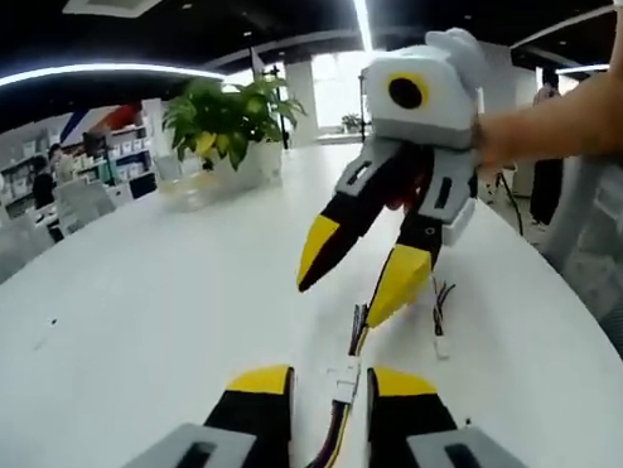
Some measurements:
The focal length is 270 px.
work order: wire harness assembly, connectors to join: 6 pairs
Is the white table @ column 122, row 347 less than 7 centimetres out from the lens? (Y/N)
N.
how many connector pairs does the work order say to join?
6 pairs
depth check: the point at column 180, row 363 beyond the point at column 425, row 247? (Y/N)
Y.
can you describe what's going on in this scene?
a hand is holding a gripper with yellow-tipped black fingers over a white table, near some thin wires with white connectors. another pair of yellow-tipped fingers is at the bottom of the view, on either side of a wire connector. behind them there's a leafy plant, an office-like room with shelves and chairs, and a few people.
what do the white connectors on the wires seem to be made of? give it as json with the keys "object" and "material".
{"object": "white wire connectors", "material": "plastic"}
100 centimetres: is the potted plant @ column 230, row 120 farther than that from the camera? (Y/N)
N.
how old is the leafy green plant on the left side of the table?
i can't tell the plant's age from a photo.
